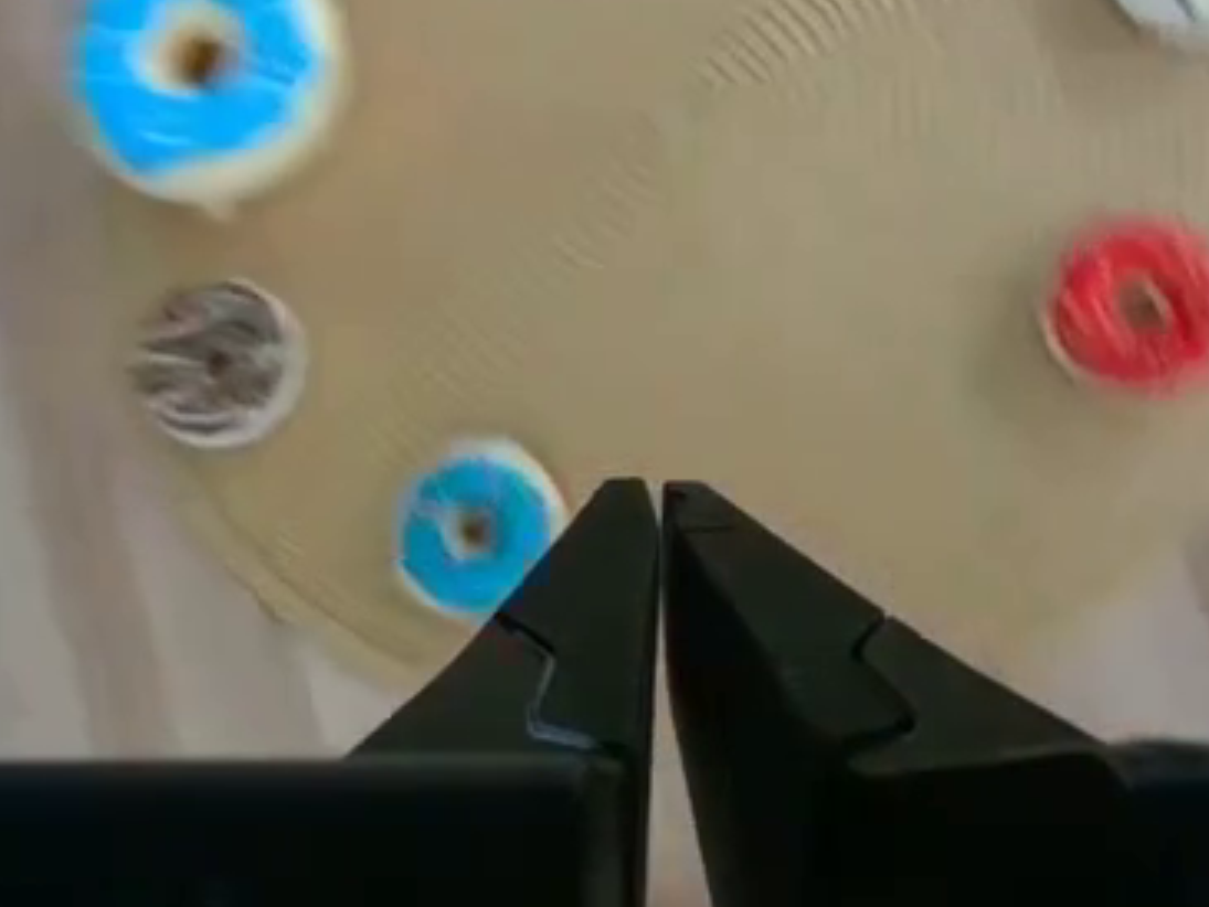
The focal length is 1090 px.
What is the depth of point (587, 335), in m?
0.316
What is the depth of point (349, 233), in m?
0.327
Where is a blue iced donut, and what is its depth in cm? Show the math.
Location: (213, 61)
Edge pixels: (81, 35), (338, 99)
Apparent span = √((338 - 81)² + (99 - 35)²) = 265 px
Real span ≈ 7.8 cm
Depth = focal length · real span / apparent span = 1090 · 7.8 / 265 = 32.1 cm
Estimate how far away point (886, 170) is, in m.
0.314
